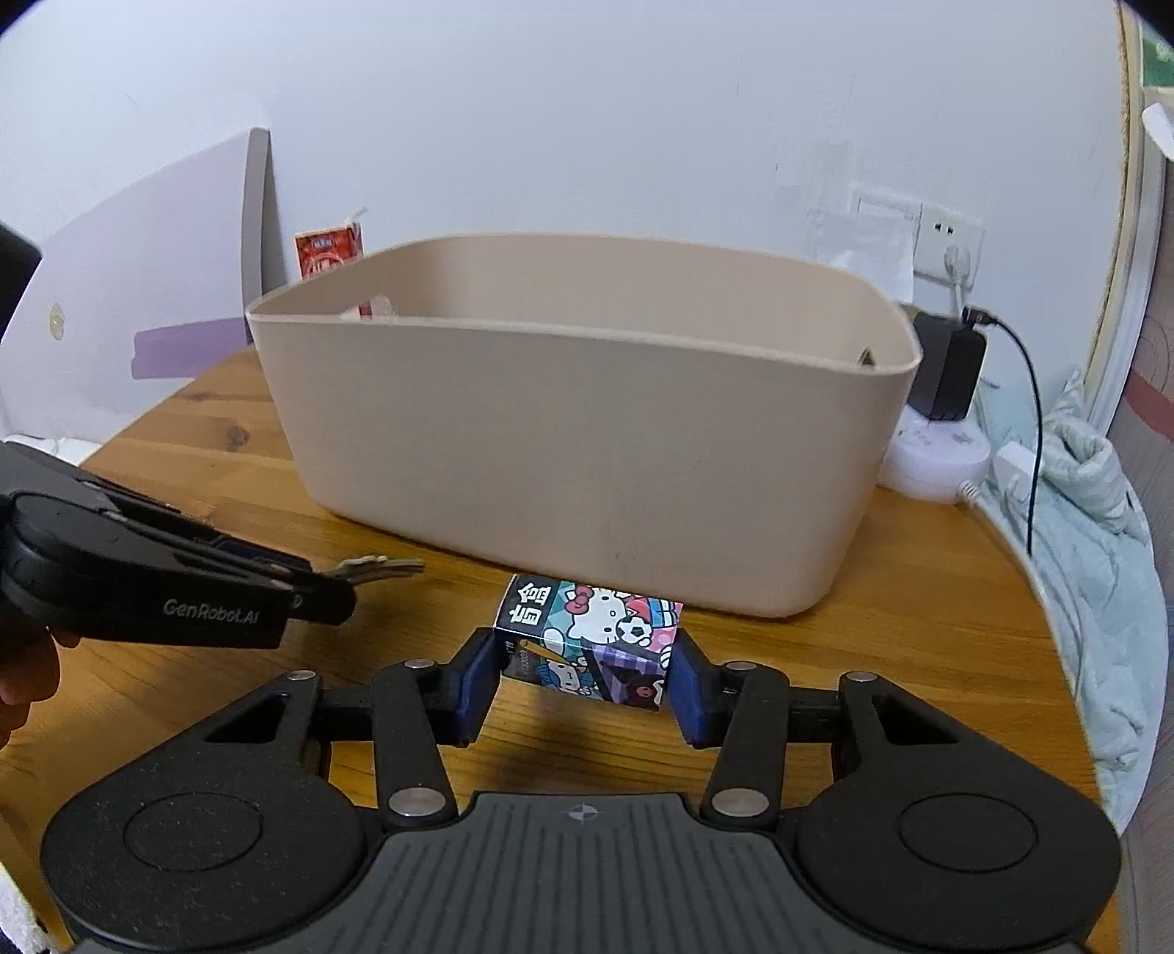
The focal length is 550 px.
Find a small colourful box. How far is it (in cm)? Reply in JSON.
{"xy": [572, 637], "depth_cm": 13.0}
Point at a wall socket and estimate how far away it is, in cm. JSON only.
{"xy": [939, 230], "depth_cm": 47.3}
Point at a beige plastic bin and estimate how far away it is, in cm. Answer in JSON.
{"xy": [666, 419], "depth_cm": 16.4}
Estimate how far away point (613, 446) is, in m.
0.177
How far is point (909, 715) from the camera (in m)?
0.076
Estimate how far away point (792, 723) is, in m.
0.087
